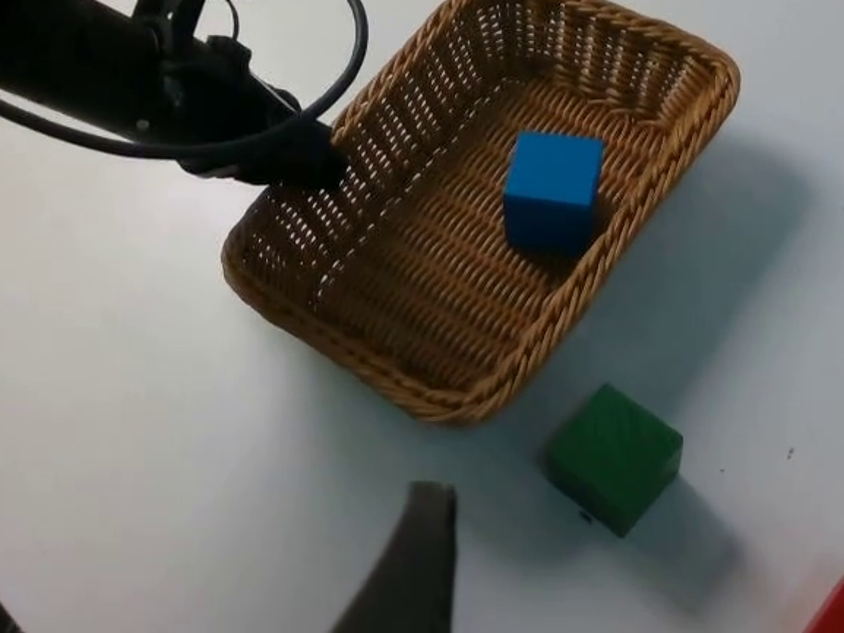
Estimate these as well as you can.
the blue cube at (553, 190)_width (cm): 5.2
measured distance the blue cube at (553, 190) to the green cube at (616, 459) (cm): 16.0
